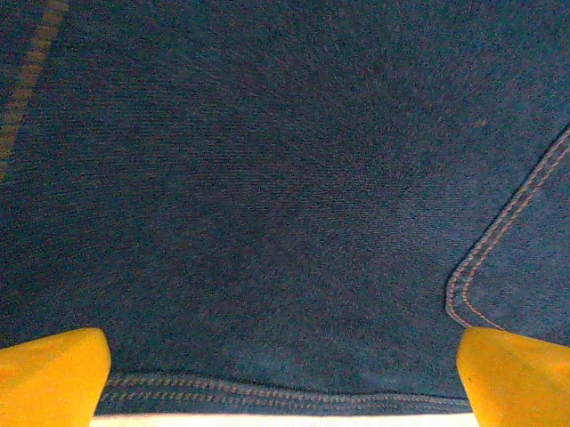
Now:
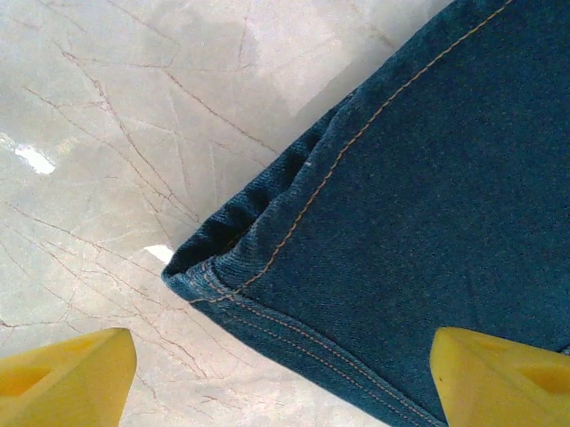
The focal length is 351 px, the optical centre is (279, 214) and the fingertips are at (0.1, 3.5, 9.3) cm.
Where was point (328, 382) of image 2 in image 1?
[183, 407]
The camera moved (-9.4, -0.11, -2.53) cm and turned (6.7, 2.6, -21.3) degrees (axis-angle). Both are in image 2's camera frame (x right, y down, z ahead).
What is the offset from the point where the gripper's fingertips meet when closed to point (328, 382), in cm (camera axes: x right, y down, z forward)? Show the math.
Match in image 1: (183, 407)
Lens distortion: small
Corrected for the turn = (183, 407) rotated by (-6.7, -2.6, 21.3) degrees = (81, 411)
Parallax in x = 81 - 328 = -247 px
Pixels from centre = 81 - 279 = -198 px
Depth = (focal length * move right - pixels from centre * move ahead) / parallax = (351 * (-9.4) - (-198) * (-2.53)) / (-247) = (-3299.4 - 500.94) / (-247) = -3800.34 / (-247) = 15.4 cm
Right of the camera = (x - centre x) * depth / focal length = (328 - 279) * 15.4 / 351 = 2.1 cm
Down from the camera = (y - centre y) * depth / focal length = (382 - 214) * 15.4 / 351 = 7.4 cm
Offset = (right, down, depth) - fingertips = (2.1, 7.4, 15.4) - (0.1, 3.5, 9.3) = (2.0, 3.9, 6.1) cm
Between the fingers? no
